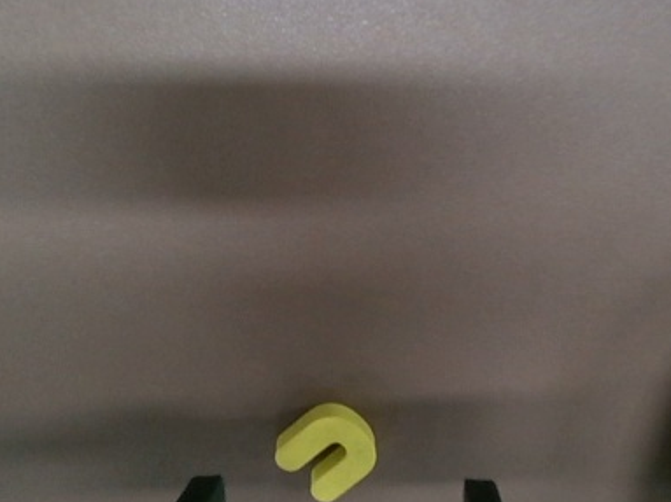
Question: Estimate the true distance between pixel (424,305) and pixel (528,364).
Answer: 0.035 meters.

Question: Camera-to-pixel (477,81) range?
Answer: 0.168 meters.

Question: How far does pixel (328,191) lie from the point of view of this shot?
Answer: 0.176 meters.

